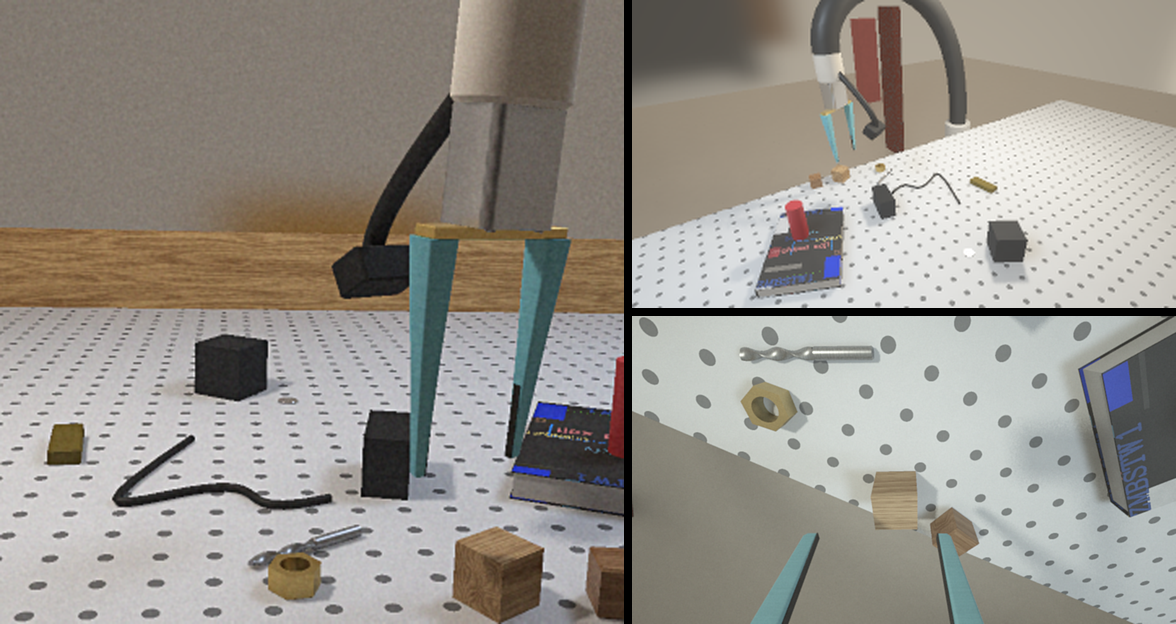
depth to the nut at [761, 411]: 15 centimeters
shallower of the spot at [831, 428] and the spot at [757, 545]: the spot at [831, 428]
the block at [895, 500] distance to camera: 15 centimeters
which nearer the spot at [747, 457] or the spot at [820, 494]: the spot at [747, 457]
